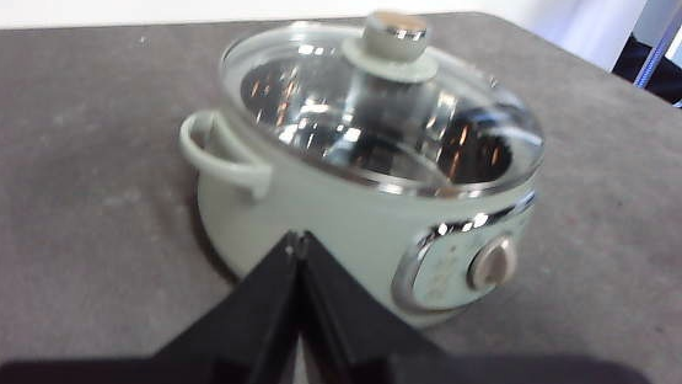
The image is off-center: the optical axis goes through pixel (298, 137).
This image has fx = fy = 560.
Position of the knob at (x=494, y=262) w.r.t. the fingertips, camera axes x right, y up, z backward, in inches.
(4.8, -1.9, -9.0)
